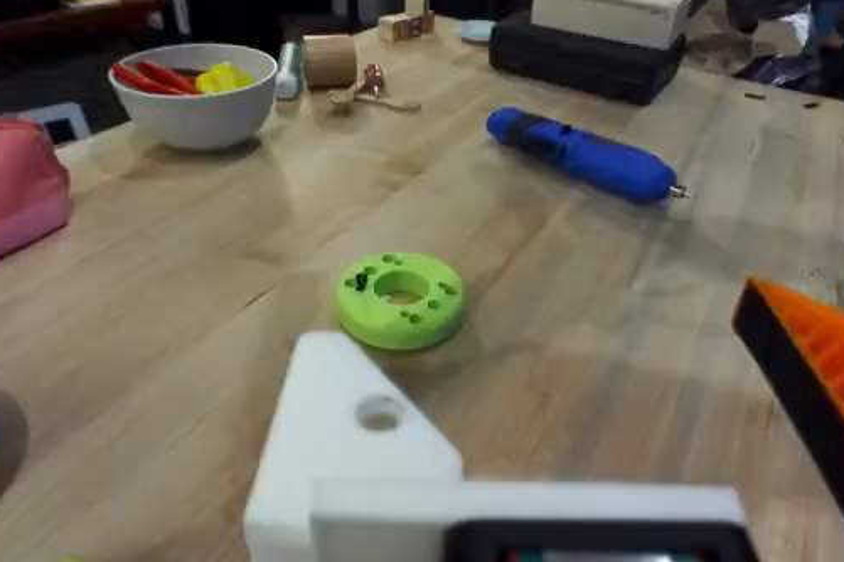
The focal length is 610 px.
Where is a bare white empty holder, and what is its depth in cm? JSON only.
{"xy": [364, 445], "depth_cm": 12.7}
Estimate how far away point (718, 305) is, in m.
0.461
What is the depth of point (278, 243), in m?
0.491
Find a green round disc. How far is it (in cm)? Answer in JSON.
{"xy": [400, 298], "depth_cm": 43.7}
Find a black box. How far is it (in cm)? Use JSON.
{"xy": [587, 58], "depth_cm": 77.1}
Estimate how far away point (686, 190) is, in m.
0.586
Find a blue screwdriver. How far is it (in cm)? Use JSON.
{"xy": [585, 155], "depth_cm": 57.8}
